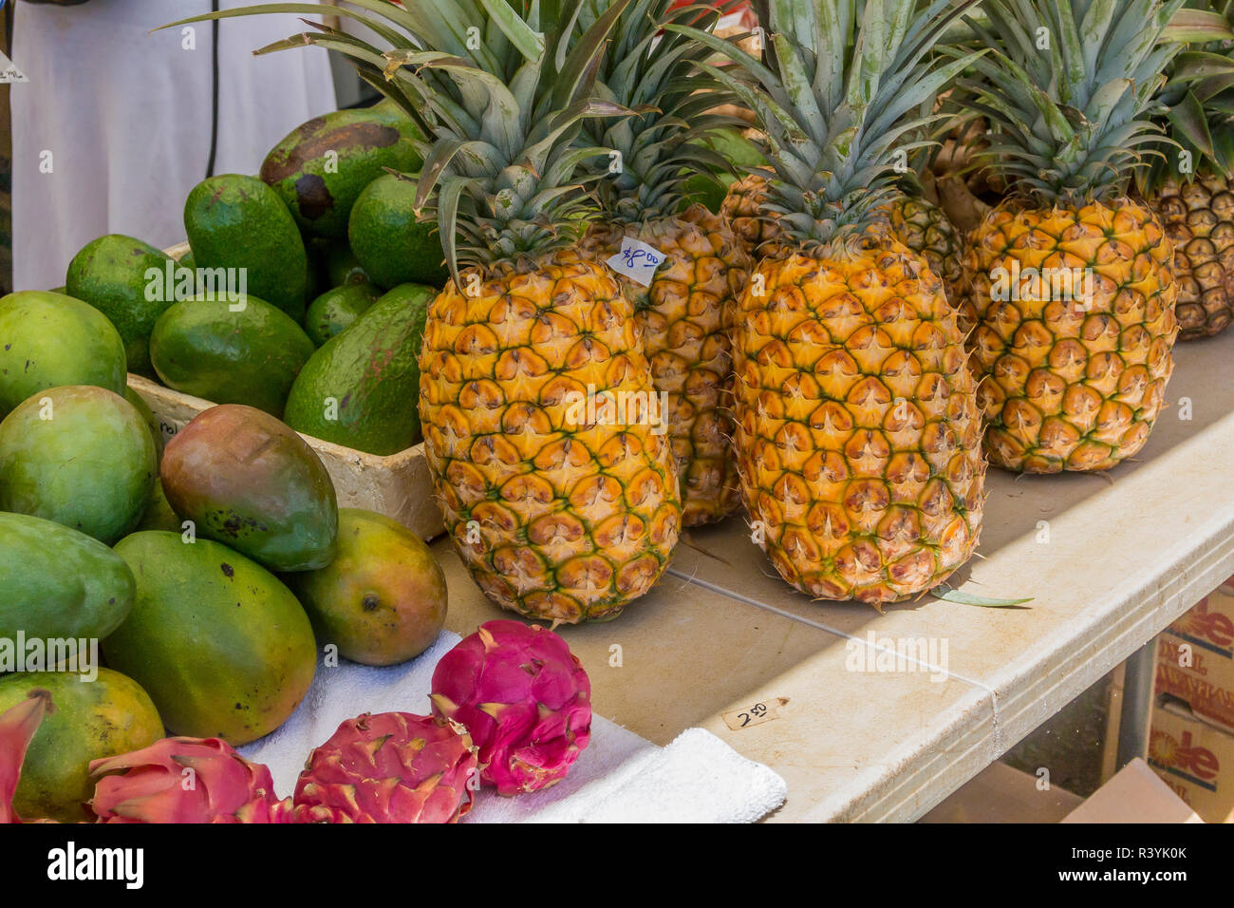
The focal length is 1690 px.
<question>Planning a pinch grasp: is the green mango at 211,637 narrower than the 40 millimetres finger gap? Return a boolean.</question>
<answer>False</answer>
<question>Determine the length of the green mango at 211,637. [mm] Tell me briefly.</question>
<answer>About 136 millimetres, I think.</answer>
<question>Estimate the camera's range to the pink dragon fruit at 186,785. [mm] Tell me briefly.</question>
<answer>840 millimetres or so.</answer>
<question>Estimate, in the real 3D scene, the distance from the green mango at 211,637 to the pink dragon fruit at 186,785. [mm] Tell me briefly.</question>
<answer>Roughly 120 millimetres.</answer>
